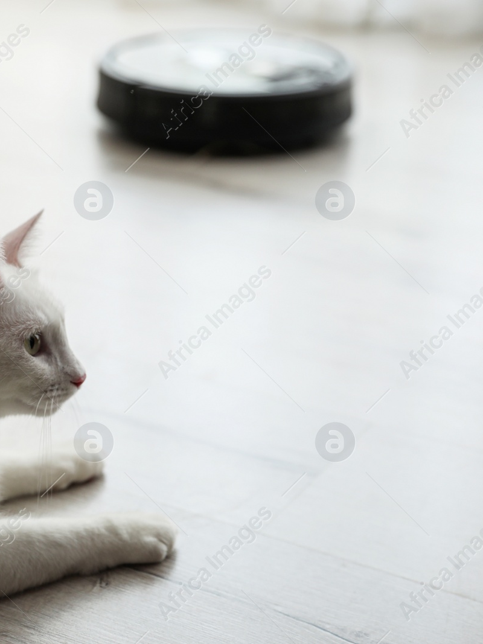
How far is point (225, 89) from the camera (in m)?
2.615
